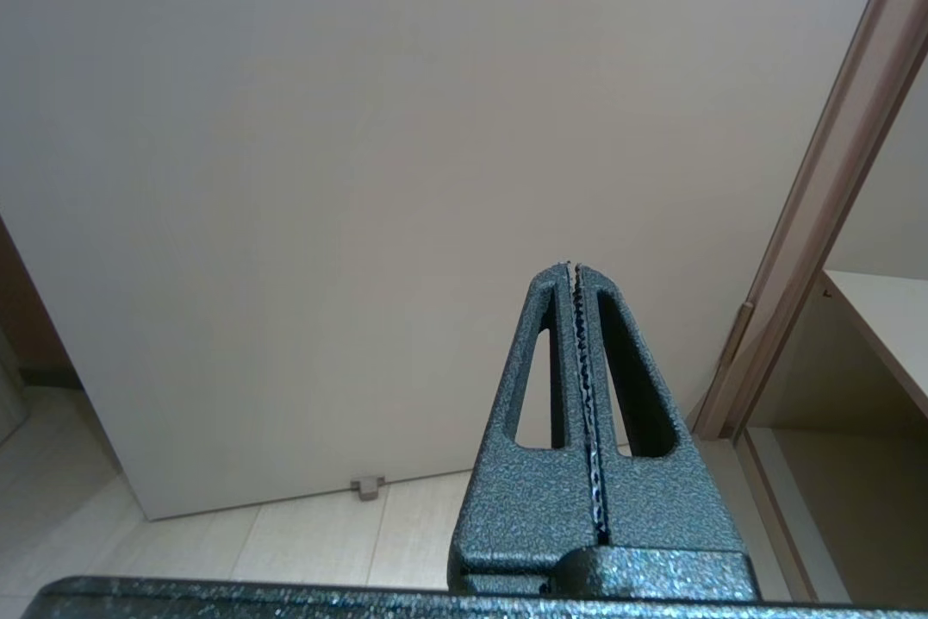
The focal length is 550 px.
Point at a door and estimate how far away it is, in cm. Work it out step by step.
Location: (351, 215)
Edge pixels: (23, 259), (760, 259)
Span in pixels = 760 - 23 = 737 px
Real span ≈ 85.6 cm
Depth = focal length × real span / span in pixels = 550 × 85.6 / 737 = 63.9 cm
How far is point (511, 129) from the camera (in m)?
0.59
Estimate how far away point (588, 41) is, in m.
0.56
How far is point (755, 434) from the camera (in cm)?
97.3
